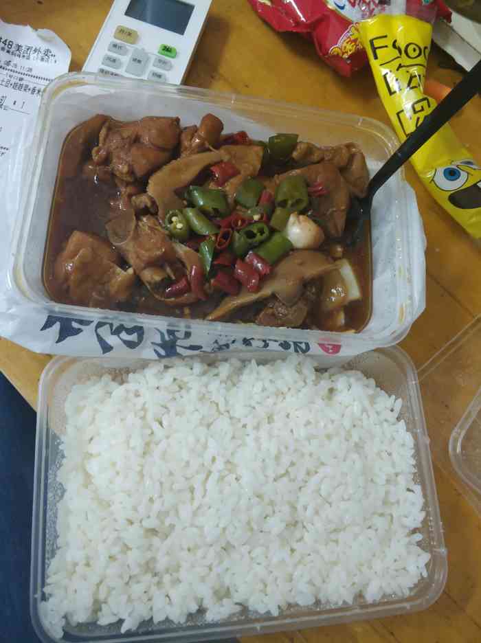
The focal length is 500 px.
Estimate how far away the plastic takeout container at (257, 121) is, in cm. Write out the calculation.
Opposite edges: (18, 236), (425, 236)
True size: about 20.5 cm
Apparent size = 425 - 18 = 407 px
Distance from the camera = focal length * true size / apparent size = 500 * 20.5 / 407 = 25.2 cm
